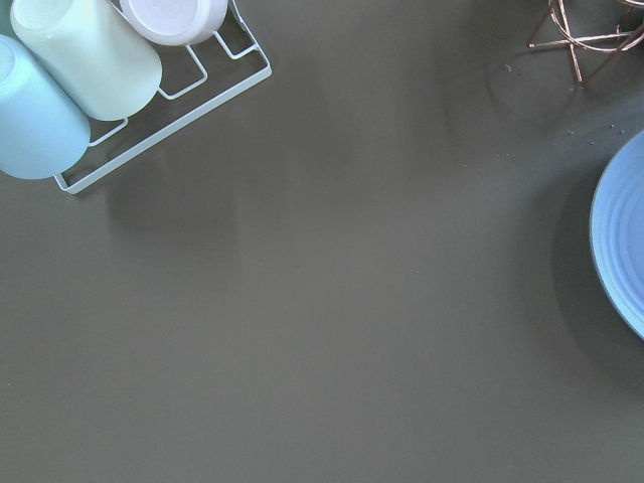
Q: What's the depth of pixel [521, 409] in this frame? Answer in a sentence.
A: I'd estimate 39.7 cm.
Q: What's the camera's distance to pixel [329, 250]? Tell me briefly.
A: Roughly 42.6 cm from the viewpoint.
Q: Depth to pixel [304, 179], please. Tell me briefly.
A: Approximately 43.7 cm.
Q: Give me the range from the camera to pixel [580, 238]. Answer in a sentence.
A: I'd estimate 41.6 cm.
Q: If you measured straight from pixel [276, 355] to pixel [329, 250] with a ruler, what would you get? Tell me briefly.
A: 10.5 cm or so.
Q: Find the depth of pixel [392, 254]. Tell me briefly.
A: Somewhere near 42.2 cm.
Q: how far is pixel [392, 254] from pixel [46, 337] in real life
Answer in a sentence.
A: I get 32.5 cm.
